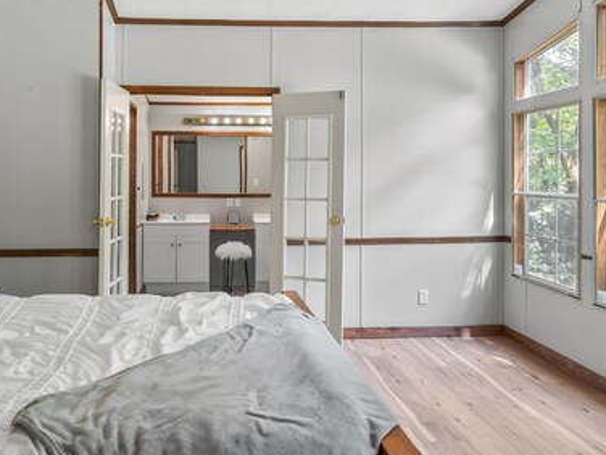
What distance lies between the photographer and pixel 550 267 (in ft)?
13.0

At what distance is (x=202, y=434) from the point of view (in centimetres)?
110

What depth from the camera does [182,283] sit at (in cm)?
566

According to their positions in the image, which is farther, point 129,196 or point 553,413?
point 129,196

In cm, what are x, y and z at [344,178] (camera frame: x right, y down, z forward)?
(31, -40, 390)

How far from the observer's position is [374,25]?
4161mm

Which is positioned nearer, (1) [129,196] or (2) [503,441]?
(2) [503,441]

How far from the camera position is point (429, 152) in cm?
430

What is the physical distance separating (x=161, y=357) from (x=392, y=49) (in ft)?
11.5

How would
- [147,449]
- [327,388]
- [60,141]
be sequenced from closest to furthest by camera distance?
[147,449] → [327,388] → [60,141]

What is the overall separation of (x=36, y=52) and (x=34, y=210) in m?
1.16

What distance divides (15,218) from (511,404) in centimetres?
352

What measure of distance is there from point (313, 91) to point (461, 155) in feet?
4.58

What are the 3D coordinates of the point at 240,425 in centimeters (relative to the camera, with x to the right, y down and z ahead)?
(-15, 46, 114)

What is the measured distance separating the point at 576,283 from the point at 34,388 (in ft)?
11.4

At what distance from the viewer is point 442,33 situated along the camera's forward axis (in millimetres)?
4259

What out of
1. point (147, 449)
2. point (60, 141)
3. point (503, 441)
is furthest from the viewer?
point (60, 141)

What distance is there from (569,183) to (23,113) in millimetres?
3981

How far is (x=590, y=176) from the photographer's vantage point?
3.40 meters

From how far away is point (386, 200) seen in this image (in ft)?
14.1

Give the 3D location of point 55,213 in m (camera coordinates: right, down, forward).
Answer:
(-1.84, -0.10, 3.42)

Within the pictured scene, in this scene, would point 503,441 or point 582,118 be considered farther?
point 582,118

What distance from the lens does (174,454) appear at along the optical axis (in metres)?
1.06
